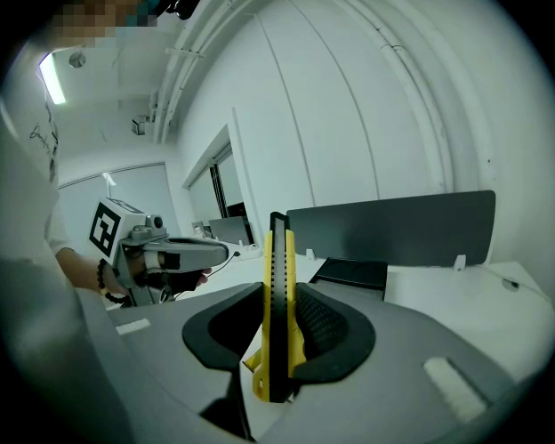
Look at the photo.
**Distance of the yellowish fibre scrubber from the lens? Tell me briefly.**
I can't see the yellowish fibre scrubber here.

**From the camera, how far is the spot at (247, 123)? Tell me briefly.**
Seen from the camera, the spot at (247, 123) lies at a depth of 0.796 m.

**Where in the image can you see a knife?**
(278, 305)

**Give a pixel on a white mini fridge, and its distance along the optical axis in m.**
No white mini fridge in view, so I can't say.

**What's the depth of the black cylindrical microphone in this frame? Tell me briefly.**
I can't find the black cylindrical microphone in this picture.

